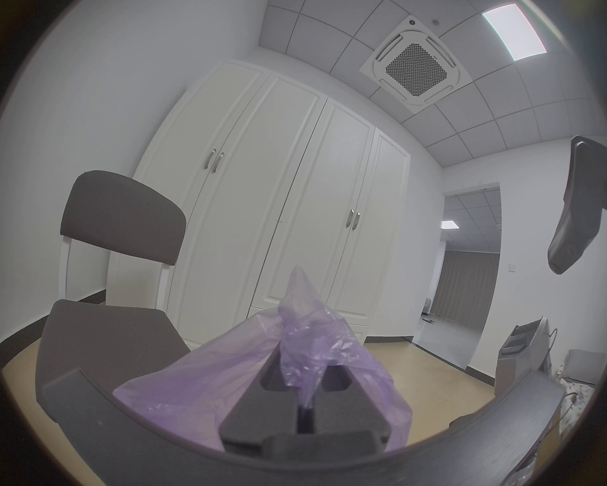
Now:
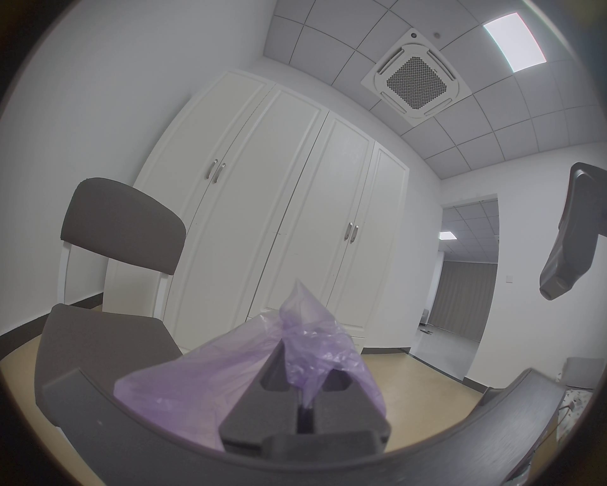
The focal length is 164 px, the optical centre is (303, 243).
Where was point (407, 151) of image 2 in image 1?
[408, 139]
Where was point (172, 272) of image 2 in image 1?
[173, 263]
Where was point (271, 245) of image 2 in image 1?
[272, 233]
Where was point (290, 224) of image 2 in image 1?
[291, 212]
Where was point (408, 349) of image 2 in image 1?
[411, 338]
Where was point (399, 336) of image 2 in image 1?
[402, 325]
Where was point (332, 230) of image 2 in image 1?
[333, 217]
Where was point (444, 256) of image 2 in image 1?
[446, 246]
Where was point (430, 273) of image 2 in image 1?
[433, 262]
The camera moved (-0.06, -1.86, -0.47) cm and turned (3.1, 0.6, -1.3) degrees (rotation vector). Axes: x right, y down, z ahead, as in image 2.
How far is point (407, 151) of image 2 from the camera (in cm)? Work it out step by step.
In image 1: (408, 139)
Lens distortion: too large to triangulate
Estimated depth ≈ 196.2 cm
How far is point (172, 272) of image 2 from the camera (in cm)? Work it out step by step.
In image 1: (173, 263)
Lens distortion: too large to triangulate
Estimated depth ≈ 45.3 cm
